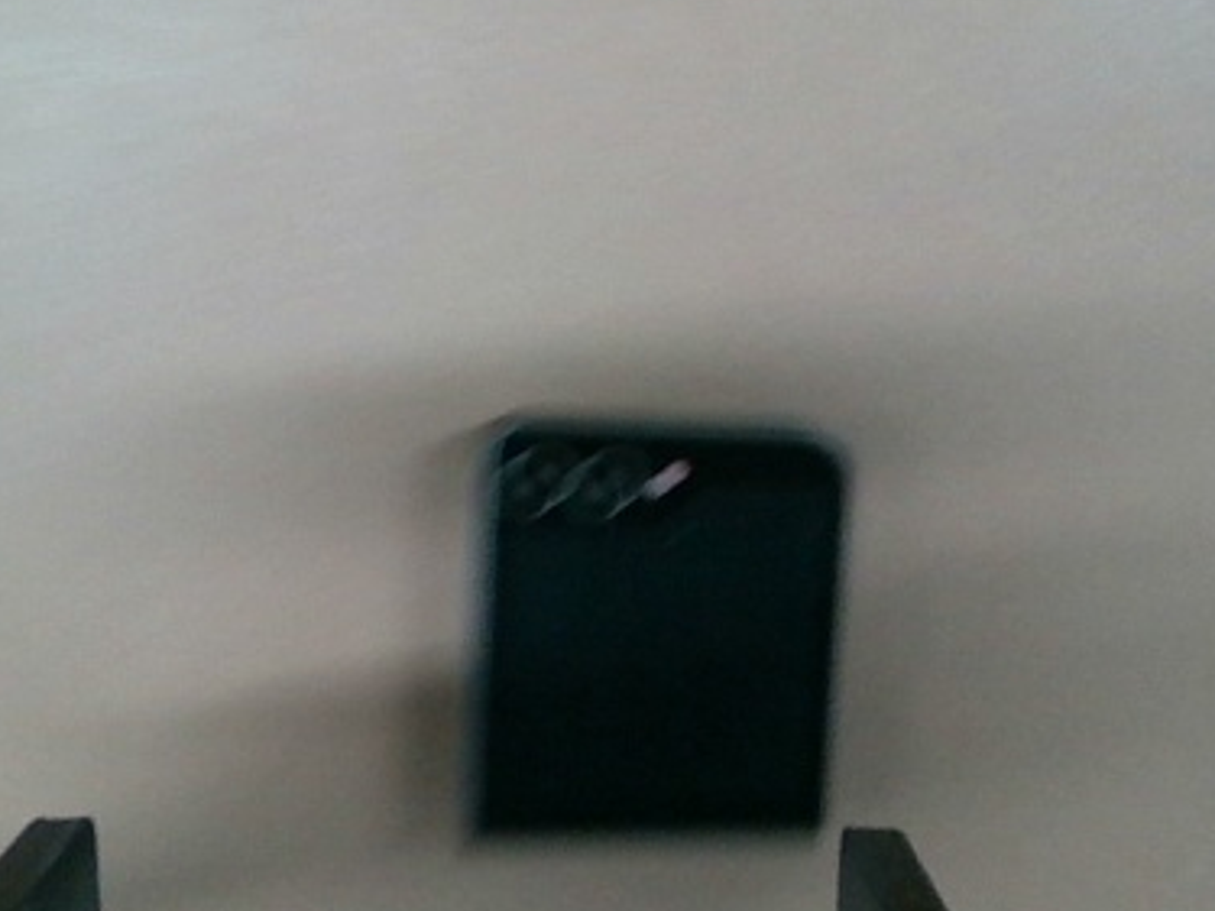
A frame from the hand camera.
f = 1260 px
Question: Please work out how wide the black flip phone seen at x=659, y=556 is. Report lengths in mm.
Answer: 68 mm

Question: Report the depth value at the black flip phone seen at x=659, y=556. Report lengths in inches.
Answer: 9.1 in

